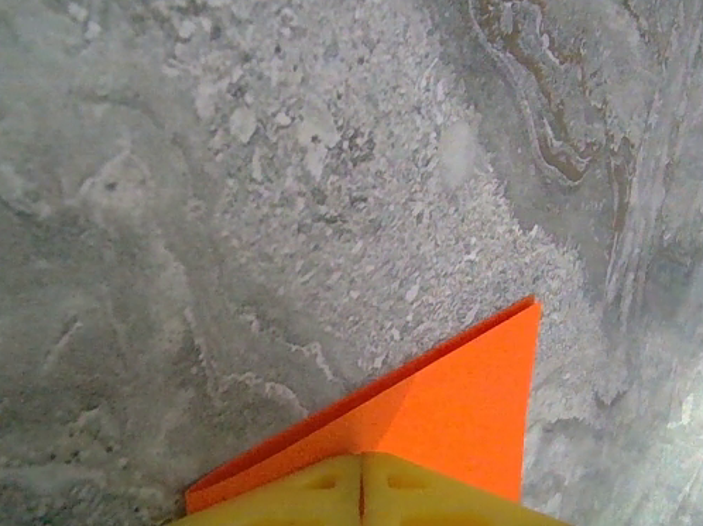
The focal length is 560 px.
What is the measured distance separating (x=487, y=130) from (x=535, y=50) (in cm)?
2.4

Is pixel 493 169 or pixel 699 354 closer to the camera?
pixel 493 169

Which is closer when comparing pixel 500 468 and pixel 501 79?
pixel 501 79

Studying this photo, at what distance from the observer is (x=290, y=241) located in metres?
0.08

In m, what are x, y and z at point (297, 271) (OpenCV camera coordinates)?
(-0.008, 0.001, 0.079)

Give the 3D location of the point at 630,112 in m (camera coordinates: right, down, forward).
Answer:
(0.083, -0.045, 0.165)

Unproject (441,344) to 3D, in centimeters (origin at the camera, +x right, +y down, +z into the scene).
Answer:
(1.8, 1.6, 11.0)

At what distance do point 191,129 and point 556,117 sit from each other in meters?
0.10

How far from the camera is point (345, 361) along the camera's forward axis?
90 millimetres

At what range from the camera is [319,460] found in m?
0.09

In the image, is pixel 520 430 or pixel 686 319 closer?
pixel 520 430

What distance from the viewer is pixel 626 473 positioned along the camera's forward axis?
246mm

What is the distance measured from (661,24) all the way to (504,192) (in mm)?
101

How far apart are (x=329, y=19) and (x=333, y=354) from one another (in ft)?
0.16

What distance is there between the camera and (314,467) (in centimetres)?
8.2

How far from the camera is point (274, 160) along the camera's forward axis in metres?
0.07

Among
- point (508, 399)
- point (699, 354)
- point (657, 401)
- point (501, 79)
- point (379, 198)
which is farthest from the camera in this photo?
point (699, 354)

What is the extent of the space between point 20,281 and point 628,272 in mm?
190

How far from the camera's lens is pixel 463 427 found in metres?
0.12

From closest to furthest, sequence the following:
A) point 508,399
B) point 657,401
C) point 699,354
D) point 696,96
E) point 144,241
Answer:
point 144,241
point 508,399
point 696,96
point 657,401
point 699,354

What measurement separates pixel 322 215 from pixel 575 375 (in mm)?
124

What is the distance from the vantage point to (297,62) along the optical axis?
7.2 centimetres

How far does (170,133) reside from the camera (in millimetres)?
61
